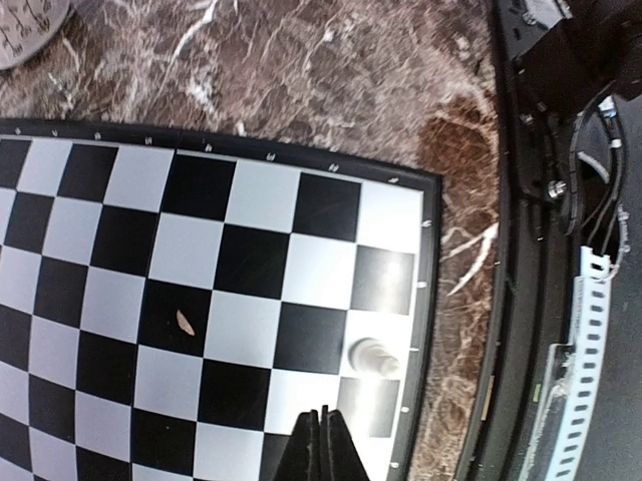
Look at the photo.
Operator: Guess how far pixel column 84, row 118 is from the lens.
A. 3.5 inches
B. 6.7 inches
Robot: B. 6.7 inches
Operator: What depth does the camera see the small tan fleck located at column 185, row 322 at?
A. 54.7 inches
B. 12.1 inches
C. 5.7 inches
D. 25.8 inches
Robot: C. 5.7 inches
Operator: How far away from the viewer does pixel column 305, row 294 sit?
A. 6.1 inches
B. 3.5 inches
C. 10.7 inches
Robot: A. 6.1 inches
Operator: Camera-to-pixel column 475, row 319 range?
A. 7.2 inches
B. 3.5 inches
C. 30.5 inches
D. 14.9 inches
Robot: A. 7.2 inches
